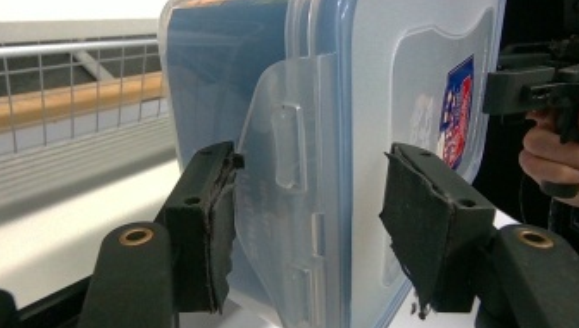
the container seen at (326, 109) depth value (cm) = 9
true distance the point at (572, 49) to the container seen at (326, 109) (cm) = 25
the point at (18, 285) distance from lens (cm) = 24
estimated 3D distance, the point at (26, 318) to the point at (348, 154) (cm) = 7
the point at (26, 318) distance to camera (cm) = 6
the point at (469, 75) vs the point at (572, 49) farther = point at (572, 49)
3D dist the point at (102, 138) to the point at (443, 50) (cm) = 34
